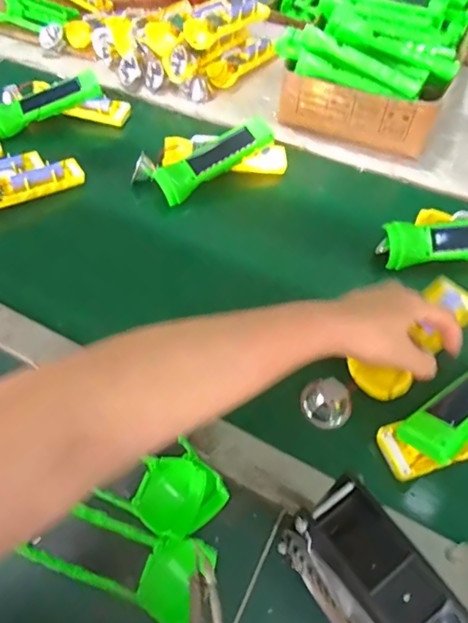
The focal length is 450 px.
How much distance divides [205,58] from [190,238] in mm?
319

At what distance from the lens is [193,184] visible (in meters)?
0.563

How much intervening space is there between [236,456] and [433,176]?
0.450m

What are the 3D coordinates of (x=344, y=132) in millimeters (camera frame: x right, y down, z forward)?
(151, -247, 626)

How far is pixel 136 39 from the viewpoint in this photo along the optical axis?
68.4 cm

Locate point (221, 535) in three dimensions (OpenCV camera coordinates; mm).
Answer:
(-10, 173, 358)

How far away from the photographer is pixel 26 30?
0.810m

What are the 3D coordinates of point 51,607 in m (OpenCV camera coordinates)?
(-0.163, 0.263, 0.403)

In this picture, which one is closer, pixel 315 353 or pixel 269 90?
pixel 315 353

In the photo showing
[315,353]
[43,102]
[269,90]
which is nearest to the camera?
[315,353]

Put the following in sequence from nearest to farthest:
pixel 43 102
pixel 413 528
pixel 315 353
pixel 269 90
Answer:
pixel 315 353 → pixel 413 528 → pixel 43 102 → pixel 269 90

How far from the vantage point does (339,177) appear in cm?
83.1

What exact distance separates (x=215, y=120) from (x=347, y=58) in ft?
0.717

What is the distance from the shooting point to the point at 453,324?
0.410m

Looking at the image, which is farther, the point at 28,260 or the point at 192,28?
the point at 192,28

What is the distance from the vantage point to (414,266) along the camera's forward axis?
52.4cm

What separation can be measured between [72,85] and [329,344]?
21.83 inches

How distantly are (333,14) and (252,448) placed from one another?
63.4 cm

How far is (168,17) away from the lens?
2.262ft

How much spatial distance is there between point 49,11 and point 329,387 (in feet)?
2.759

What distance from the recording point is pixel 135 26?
682 millimetres

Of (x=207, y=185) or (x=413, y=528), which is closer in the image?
(x=413, y=528)

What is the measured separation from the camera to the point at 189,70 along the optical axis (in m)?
0.679
